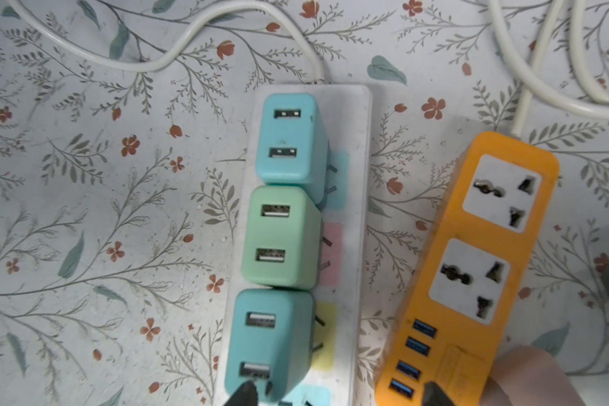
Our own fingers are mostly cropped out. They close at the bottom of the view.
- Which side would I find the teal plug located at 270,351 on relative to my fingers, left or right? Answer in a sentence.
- To bring the tool in line with the teal plug located at 270,351, nudge it left.
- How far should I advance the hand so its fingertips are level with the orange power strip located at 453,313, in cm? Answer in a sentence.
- Looking down the gripper's axis, the fingertips are behind the orange power strip located at 453,313 by 5.4 centimetres.
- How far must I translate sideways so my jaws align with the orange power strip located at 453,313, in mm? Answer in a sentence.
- Taken left-right from the claw, the orange power strip located at 453,313 is located 59 millimetres to the right.
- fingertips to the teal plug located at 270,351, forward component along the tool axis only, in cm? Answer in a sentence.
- The along-axis distance from the fingertips to the teal plug located at 270,351 works out to 1.7 centimetres.
